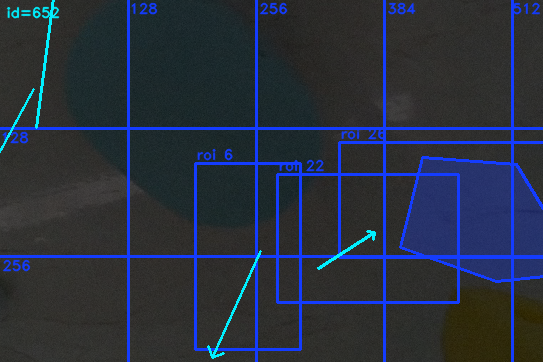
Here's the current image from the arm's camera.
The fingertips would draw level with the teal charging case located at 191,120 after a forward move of 3 cm.
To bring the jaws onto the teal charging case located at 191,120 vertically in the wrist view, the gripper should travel 2 cm up.
